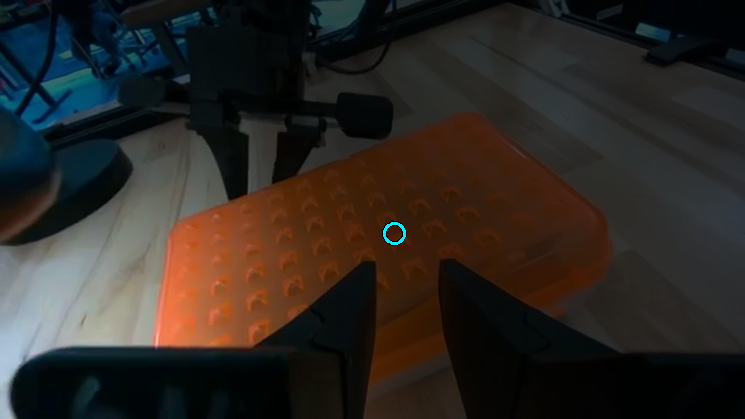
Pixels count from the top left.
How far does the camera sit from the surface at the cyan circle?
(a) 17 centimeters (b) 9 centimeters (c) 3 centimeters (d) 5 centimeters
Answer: a
